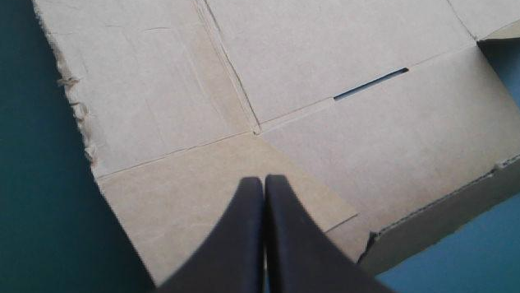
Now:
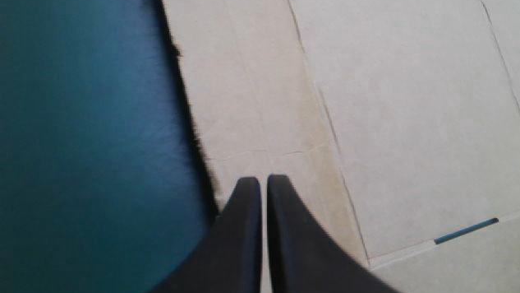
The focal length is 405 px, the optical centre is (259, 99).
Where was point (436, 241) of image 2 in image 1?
[336, 98]
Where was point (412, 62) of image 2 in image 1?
out of view
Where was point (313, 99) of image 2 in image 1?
out of view
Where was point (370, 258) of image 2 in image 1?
[261, 123]
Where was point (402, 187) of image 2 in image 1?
[291, 53]
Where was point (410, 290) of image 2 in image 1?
[310, 148]
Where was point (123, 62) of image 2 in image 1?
out of view
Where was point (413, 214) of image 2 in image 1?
[307, 76]
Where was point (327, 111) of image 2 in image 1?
out of view
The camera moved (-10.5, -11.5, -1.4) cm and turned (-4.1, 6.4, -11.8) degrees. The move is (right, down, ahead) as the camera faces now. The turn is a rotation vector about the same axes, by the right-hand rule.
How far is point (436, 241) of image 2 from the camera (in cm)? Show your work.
Match in image 1: (336, 98)
Lens distortion: small
With the camera's turn undone = (336, 98) rotated by (4.1, -6.4, 11.8) degrees = (292, 80)
Shift in y = 80 - 241 = -161 px
Pixels from centre = 80 - 99 = -19 px
Depth = (focal length × move down - pixels from centre × move ahead) / shift = (405 × (-11.5) - (-19) × (-1.4)) / (-161) = (-4657.5 - 26.6) / (-161) = -4684.1 / (-161) = 29.1 cm
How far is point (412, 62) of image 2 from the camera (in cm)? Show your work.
Match in image 1: out of view, so can't triangulate
Estimated depth ≈ 32.7 cm
